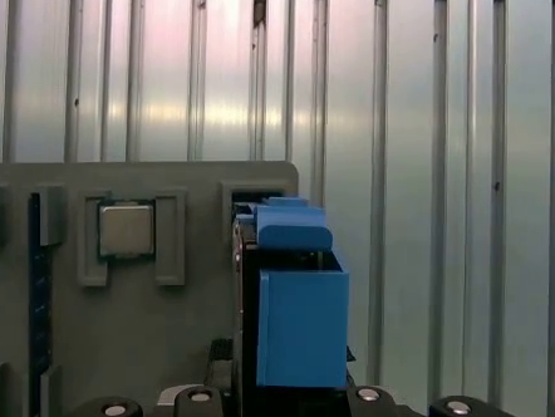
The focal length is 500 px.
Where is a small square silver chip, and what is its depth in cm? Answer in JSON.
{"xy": [127, 230], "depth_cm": 30.3}
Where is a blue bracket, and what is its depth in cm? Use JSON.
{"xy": [299, 322], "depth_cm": 11.3}
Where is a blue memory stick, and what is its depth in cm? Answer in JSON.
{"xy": [37, 290], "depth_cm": 29.3}
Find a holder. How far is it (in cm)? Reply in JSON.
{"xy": [8, 367], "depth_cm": 30.7}
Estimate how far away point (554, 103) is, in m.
0.333
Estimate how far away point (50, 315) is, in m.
0.308
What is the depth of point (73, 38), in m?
0.329
